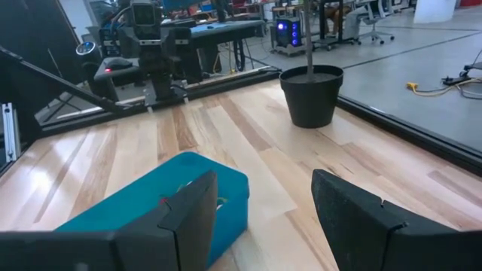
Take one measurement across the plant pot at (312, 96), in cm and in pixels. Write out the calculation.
Real size: about 9.6 cm
Opposite edges: (286, 99), (337, 94)
Size in pixels = sqrt((337 - 286)^2 + (99 - 94)^2) = 51 px
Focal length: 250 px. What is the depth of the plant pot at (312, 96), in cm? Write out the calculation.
Distance = focal length * real size / size in pixels = 250 * 9.6 / 51 = 47.1 cm
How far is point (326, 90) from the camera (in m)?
0.448
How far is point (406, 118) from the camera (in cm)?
208.2
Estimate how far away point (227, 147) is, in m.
0.470
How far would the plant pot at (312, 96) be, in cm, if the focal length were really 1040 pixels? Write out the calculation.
Distance = focal length * real size / size in pixels = 1040 * 9.6 / 51 = 195.8 cm
